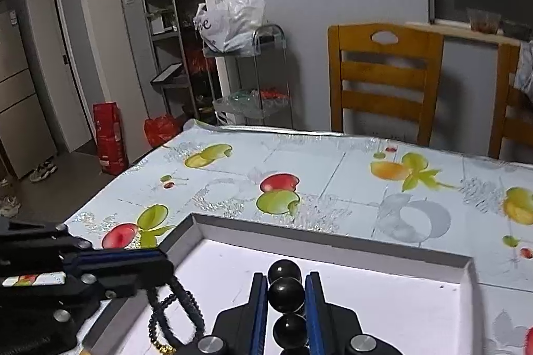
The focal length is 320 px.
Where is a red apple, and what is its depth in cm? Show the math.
Location: (282, 181)
Edge pixels: (261, 183), (298, 182)
Apparent size = sqrt((298 - 261)^2 + (183 - 182)^2) = 37 px
True size ≈ 5.2 cm
Depth = focal length * true size / apparent size = 320 * 5.2 / 37 = 45.0 cm
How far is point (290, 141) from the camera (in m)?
0.541
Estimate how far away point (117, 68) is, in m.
2.008
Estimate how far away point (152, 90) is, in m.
2.377
